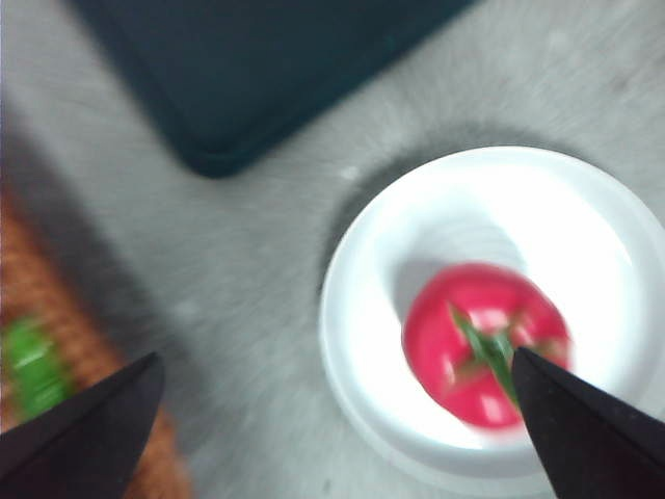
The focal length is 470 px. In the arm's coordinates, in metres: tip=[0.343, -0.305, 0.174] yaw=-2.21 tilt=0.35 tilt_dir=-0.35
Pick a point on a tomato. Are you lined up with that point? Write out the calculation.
Tomato: pixel (479, 311)
Spot straight below the gripper: (368, 295)
Offset right in the picture ≈ 0.052 m
Offset up in the picture ≈ 0.001 m
Picture right, in the arm's axes = (cos(yaw), sin(yaw)) = (cos(-2.21), sin(-2.21)) = (-0.597, -0.803)
Picture up, in the arm's axes = (-sin(yaw), cos(yaw)) = (0.803, -0.597)
Move = offset right × picture right + offset up × picture up = 0.052 × (-0.597, -0.803) + 0.001 × (0.803, -0.597) = (-0.030, -0.042) m
Target = tip + move = (0.343, -0.305) + (-0.030, -0.042) = (0.313, -0.347) m
Length of the move = √((-0.030)² + (-0.042)²) = 0.052 m
Lined up (within 0.02 m)? 0.052 ≥ 0.02, so no
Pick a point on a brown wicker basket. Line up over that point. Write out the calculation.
Brown wicker basket: pixel (35, 291)
Spot straight below the gripper: (368, 295)
Offset right in the picture ≈ -0.152 m
Offset up in the picture ≈ 0.009 m
Picture right, in the arm's axes = (cos(yaw), sin(yaw)) = (cos(-2.21), sin(-2.21)) = (-0.597, -0.803)
Picture up, in the arm's axes = (-sin(yaw), cos(yaw)) = (0.803, -0.597)
Move = offset right × picture right + offset up × picture up = -0.152 × (-0.597, -0.803) + 0.009 × (0.803, -0.597) = (0.098, 0.117) m
Target = tip + move = (0.343, -0.305) + (0.098, 0.117) = (0.441, -0.188) m
Length of the move = √(0.098² + 0.117²) = 0.153 m
Lined up before moving (within 0.02 m)? 0.153 ≥ 0.02, so no
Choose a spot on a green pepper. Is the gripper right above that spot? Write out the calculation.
Green pepper: pixel (37, 376)
Spot straight below the gripper: (368, 295)
Offset right in the picture ≈ -0.174 m
Offset up in the picture ≈ -0.039 m
Picture right, in the arm's axes = (cos(yaw), sin(yaw)) = (cos(-2.21), sin(-2.21)) = (-0.597, -0.803)
Picture up, in the arm's axes = (-sin(yaw), cos(yaw)) = (0.803, -0.597)
Move = offset right × picture right + offset up × picture up = -0.174 × (-0.597, -0.803) + (-0.039) × (0.803, -0.597) = (0.073, 0.163) m
Target = tip + move = (0.343, -0.305) + (0.073, 0.163) = (0.416, -0.142) m
Length of the move = √(0.073² + 0.163²) = 0.179 m
Lined up (within 0.02 m)? 0.179 ≥ 0.02, so no
